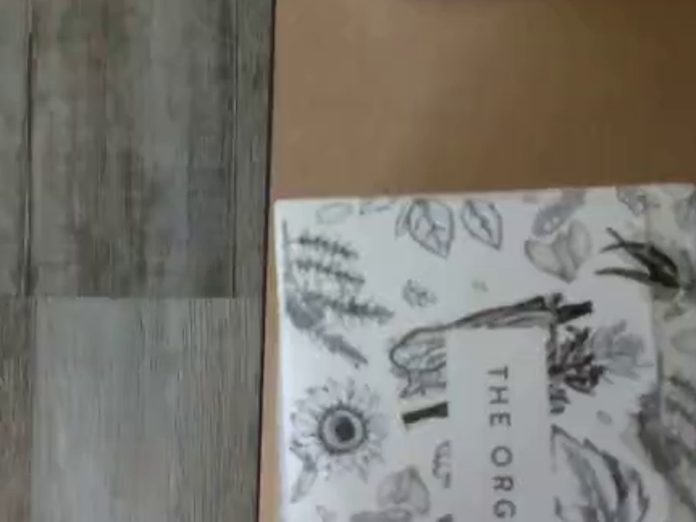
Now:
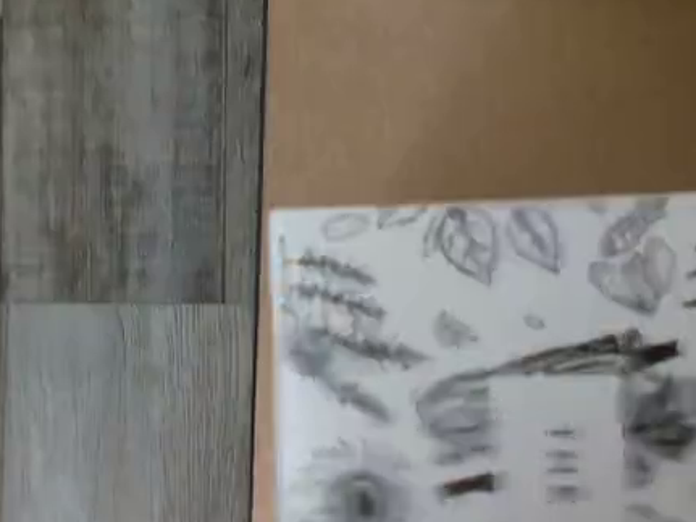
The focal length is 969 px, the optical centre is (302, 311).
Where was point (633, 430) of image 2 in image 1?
[557, 370]
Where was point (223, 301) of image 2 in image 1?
[234, 294]
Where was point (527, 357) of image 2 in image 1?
[474, 314]
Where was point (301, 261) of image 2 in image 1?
[299, 240]
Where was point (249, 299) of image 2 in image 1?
[257, 291]
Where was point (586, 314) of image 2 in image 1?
[521, 281]
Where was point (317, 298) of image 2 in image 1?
[312, 269]
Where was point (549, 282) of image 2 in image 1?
[493, 256]
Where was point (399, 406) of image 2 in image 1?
[375, 353]
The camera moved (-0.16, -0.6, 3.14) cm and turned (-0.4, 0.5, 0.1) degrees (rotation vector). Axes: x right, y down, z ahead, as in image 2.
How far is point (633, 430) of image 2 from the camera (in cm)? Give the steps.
Match in image 1: (557, 370)
Lens distortion: small
Without the rotation = (557, 370) rotated by (0.4, -0.5, -0.1) degrees = (548, 363)
Disparity in x = 548 - 633 = -85 px
Pixels from centre = 548 - 302 = 246 px
Depth = (focal length · move right - pixels from centre · move ahead) / disparity = (969 · (-0.16) - 246 · 3.14) / (-85) = (-155.04 - 772.44) / (-85) = -927.48 / (-85) = 10.9 cm
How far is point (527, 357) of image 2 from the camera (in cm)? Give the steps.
Match in image 1: (474, 314)
Lens distortion: small
Without the rotation = (474, 314) rotated by (0.4, -0.5, -0.1) degrees = (465, 307)
Disparity in x = 465 - 527 = -62 px
Pixels from centre = 465 - 302 = 163 px
Depth = (focal length · move right - pixels from centre · move ahead) / disparity = (969 · (-0.16) - 163 · 3.14) / (-62) = (-155.04 - 511.82) / (-62) = -666.86 / (-62) = 10.8 cm
